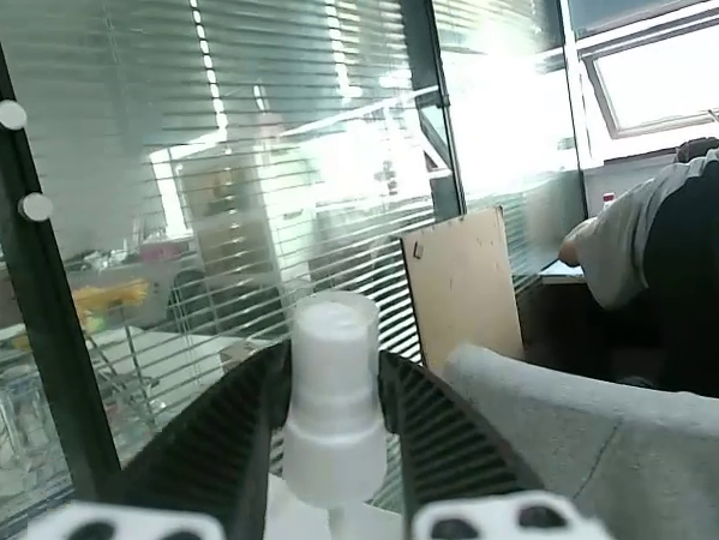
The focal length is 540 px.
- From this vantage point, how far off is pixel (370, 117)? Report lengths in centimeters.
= 102.2
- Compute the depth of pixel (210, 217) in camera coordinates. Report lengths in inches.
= 29.9
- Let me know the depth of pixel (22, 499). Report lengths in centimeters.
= 60.1
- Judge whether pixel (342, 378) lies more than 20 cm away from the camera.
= no
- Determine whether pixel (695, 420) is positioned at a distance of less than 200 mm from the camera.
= no
